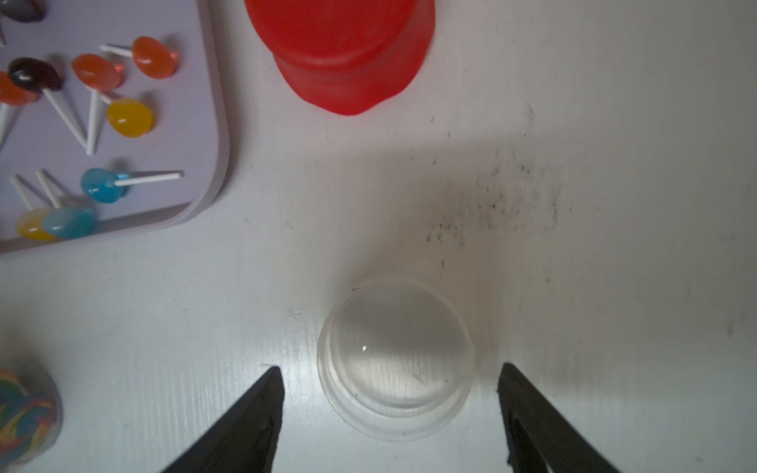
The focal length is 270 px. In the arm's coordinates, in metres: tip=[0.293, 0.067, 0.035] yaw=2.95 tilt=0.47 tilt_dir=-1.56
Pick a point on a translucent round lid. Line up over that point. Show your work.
Translucent round lid: pixel (395, 347)
Going straight down, the gripper lands at: (392, 349)
Error right in the picture ~ 0.001 m
Error up in the picture ~ 0.001 m
Picture right, in the arm's axes = (cos(yaw), sin(yaw)) = (cos(2.95), sin(2.95)) = (-0.982, 0.190)
Picture up, in the arm's axes = (-sin(yaw), cos(yaw)) = (-0.190, -0.982)
Move = error right * picture right + error up * picture up = 0.001 * (-0.982, 0.190) + 0.001 * (-0.190, -0.982) = (-0.001, -0.001) m
Target = tip + move = (0.293, 0.067) + (-0.001, -0.001) = (0.292, 0.066) m
Length of the move = sqrt((-0.001)**2 + (-0.001)**2) = 0.001 m
Lined up before the move (within 0.02 m)? 0.001 < 0.02, so yes
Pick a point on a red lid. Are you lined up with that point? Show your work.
Red lid: pixel (321, 35)
Going straight down, the gripper lands at: (392, 349)
Error right in the picture ~ -0.023 m
Error up in the picture ~ 0.114 m
Picture right, in the arm's axes = (cos(yaw), sin(yaw)) = (cos(2.95), sin(2.95)) = (-0.982, 0.190)
Picture up, in the arm's axes = (-sin(yaw), cos(yaw)) = (-0.190, -0.982)
Move = error right * picture right + error up * picture up = -0.023 * (-0.982, 0.190) + 0.114 * (-0.190, -0.982) = (0.001, -0.116) m
Target = tip + move = (0.293, 0.067) + (0.001, -0.116) = (0.294, -0.049) m
Length of the move = sqrt(0.001**2 + (-0.116)**2) = 0.116 m
Lined up (within 0.02 m)? 0.116 >= 0.02, so no
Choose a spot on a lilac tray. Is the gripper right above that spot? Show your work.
Lilac tray: pixel (185, 143)
Going straight down, the gripper lands at: (392, 349)
Error right in the picture ~ -0.100 m
Error up in the picture ~ 0.089 m
Picture right, in the arm's axes = (cos(yaw), sin(yaw)) = (cos(2.95), sin(2.95)) = (-0.982, 0.190)
Picture up, in the arm's axes = (-sin(yaw), cos(yaw)) = (-0.190, -0.982)
Move = error right * picture right + error up * picture up = -0.100 * (-0.982, 0.190) + 0.089 * (-0.190, -0.982) = (0.081, -0.106) m
Target = tip + move = (0.293, 0.067) + (0.081, -0.106) = (0.374, -0.039) m
Length of the move = sqrt(0.081**2 + (-0.106)**2) = 0.133 m
Lined up (within 0.02 m)? 0.133 >= 0.02, so no
